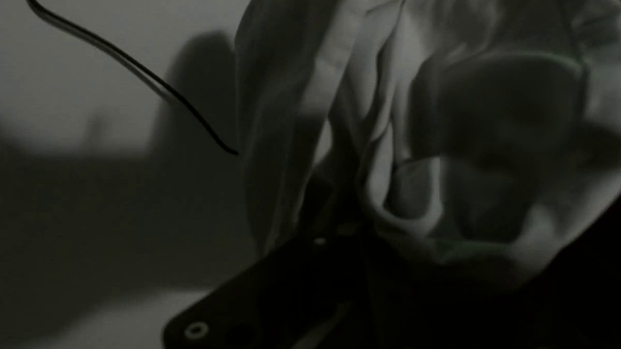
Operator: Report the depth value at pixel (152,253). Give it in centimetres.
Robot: 36.4 centimetres
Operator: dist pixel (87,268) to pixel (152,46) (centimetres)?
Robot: 21.5 centimetres
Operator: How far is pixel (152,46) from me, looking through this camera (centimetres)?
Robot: 29.2 centimetres
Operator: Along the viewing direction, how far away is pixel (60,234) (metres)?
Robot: 0.337 metres
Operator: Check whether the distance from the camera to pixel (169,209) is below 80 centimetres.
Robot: yes
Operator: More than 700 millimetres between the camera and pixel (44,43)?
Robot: no
